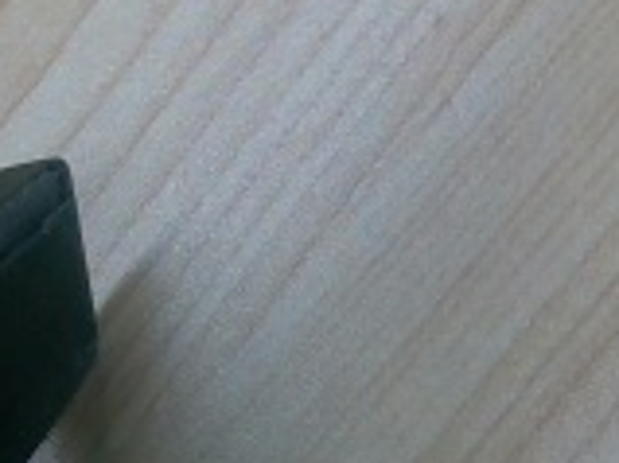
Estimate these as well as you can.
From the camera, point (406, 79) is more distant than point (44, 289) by 24mm.
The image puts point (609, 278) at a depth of 93mm.
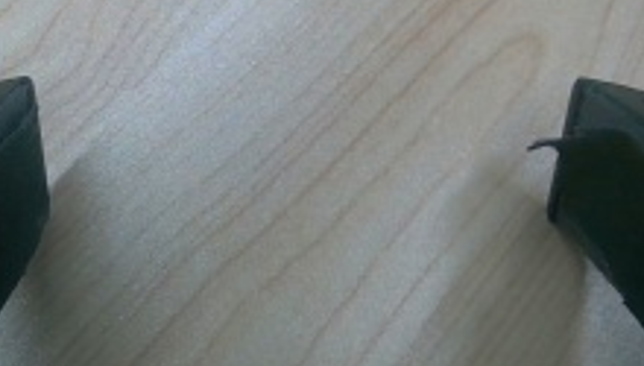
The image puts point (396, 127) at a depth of 107mm.
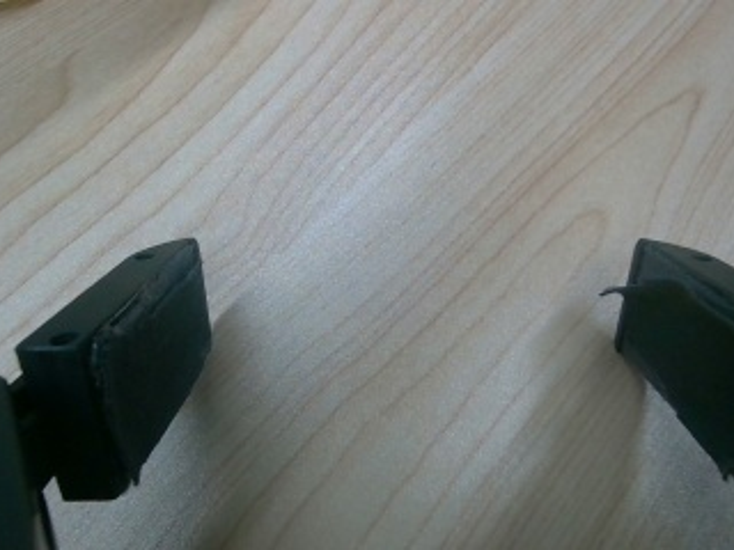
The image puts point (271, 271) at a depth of 105mm.
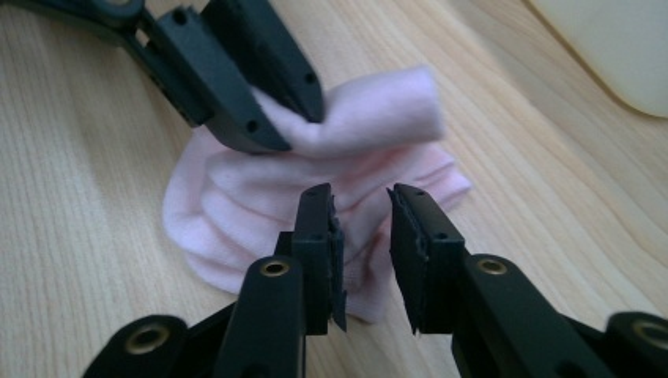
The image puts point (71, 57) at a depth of 138mm.
